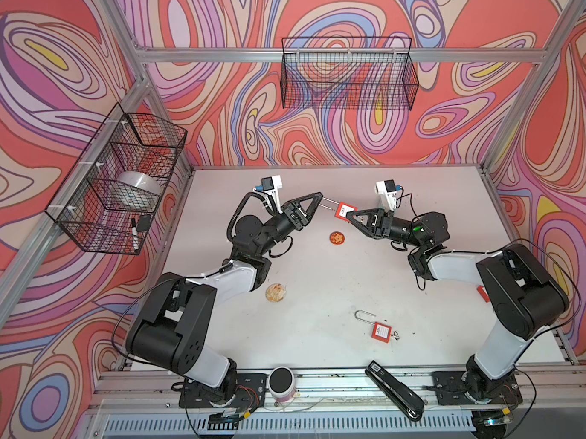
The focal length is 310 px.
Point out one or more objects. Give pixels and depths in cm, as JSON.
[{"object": "side black wire basket", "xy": [105, 204], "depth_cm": 75.5}, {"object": "beige round badge", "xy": [275, 293], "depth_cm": 89.8}, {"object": "back black wire basket", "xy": [367, 73], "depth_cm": 100.4}, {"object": "black stapler tool", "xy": [410, 405], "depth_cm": 67.6}, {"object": "round black white speaker", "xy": [281, 379], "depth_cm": 71.4}, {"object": "red star badge", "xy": [337, 238], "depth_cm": 102.3}]
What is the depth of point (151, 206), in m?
0.753
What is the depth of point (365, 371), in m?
0.770
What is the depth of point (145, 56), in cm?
90.4
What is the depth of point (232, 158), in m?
1.244
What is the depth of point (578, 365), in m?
0.836
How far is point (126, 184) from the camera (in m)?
0.696
